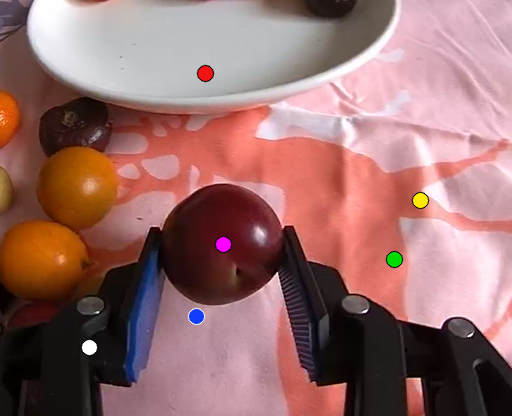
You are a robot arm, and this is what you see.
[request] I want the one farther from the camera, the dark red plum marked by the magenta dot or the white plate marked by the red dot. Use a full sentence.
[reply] Of the dark red plum marked by the magenta dot and the white plate marked by the red dot, the one with the larger depth is the white plate.
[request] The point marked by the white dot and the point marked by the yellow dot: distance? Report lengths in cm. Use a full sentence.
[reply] The Euclidean distance from the point marked by the white dot to the point marked by the yellow dot measures 15.2 centimetres.
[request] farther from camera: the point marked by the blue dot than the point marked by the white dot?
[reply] yes
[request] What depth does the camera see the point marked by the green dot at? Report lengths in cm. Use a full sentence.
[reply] The photo places the point marked by the green dot at a depth of 15.1 centimetres.
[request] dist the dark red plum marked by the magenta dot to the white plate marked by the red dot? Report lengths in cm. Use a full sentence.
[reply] The distance from the dark red plum marked by the magenta dot to the white plate marked by the red dot is 12.4 centimetres.
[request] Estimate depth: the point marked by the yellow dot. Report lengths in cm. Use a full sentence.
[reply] The camera's distance to the point marked by the yellow dot comes out to 16.3 centimetres.
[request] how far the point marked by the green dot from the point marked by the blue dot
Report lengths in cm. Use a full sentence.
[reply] The distance separating the point marked by the green dot and the point marked by the blue dot is roughly 8.7 centimetres.
